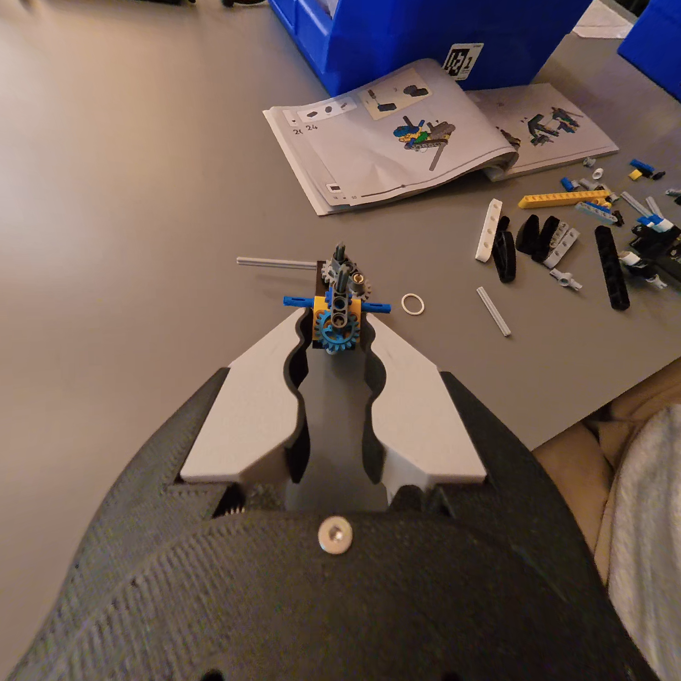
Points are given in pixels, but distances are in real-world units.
**Question:** From the point at (x=145, y=43), how far is the point at (x=491, y=461)?
**Answer:** 41.4 cm

**Question:** Which one's nearer, the grey table at (x=147, y=221) or the small lego assembly at (x=337, y=313)?
**Answer:** The small lego assembly

**Question:** Compute the depth of the long grey axle at (x=276, y=262) in camera coordinates.
**Answer:** 18.7 cm

**Question:** What's the depth to the open instruction booklet at (x=405, y=140)?
**Answer:** 24.5 cm

**Question:** Judge whether the point at (x=145, y=43) lies more than 12 cm away from the camera.
**Answer:** Yes

**Question:** is the camera less than 60 cm away from the point at (x=322, y=144)
**Answer:** Yes

**Question:** camera to the point at (x=337, y=152) distance pls
**Answer:** 23.8 cm

**Question:** Farther one, the point at (x=491, y=461) or the point at (x=69, y=102)?
**Answer:** The point at (x=69, y=102)

